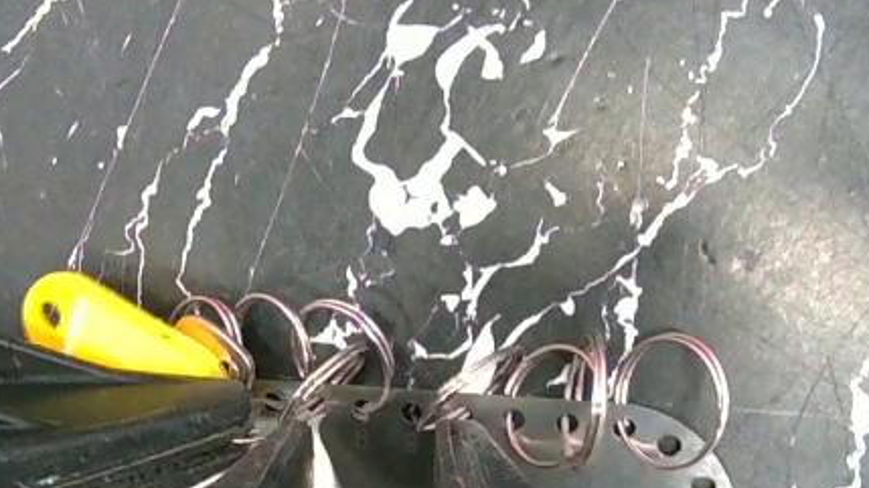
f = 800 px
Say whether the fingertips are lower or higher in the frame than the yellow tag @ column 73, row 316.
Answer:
Lower
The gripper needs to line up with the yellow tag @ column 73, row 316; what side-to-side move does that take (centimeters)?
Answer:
Left: 5.9 centimeters
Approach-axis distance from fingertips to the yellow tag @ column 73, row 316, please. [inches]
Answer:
0.9 inches
